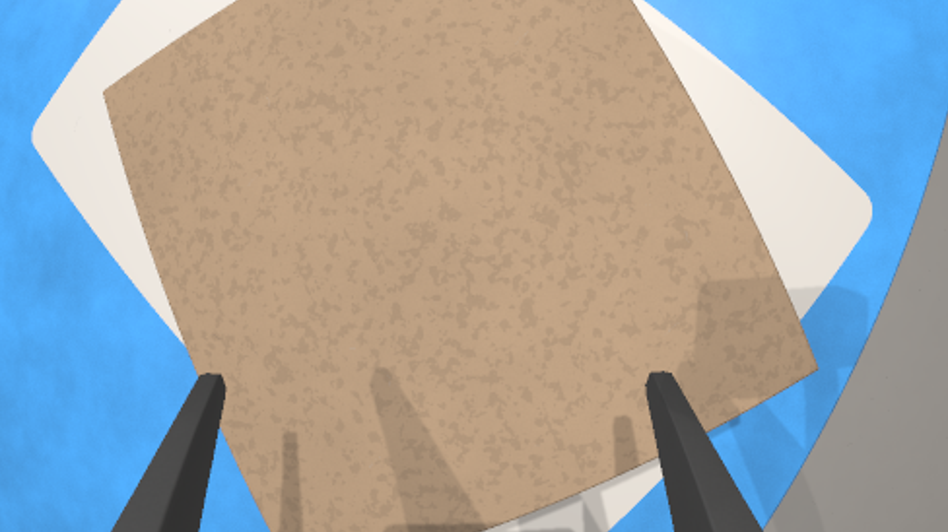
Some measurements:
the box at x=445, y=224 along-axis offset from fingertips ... 0.07 m
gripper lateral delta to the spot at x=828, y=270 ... Right 0.18 m
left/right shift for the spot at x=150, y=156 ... Left 0.10 m
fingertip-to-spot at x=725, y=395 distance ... 0.09 m
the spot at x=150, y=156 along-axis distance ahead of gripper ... 0.10 m
